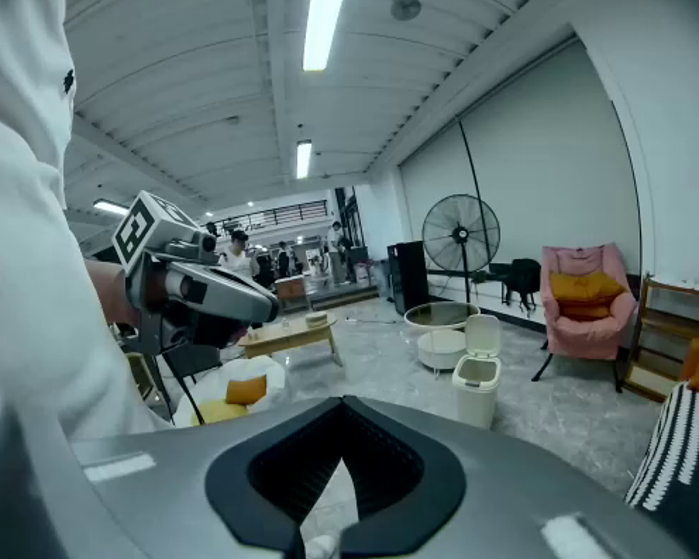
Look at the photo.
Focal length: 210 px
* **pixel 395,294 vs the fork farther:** not visible
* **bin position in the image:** 472,389
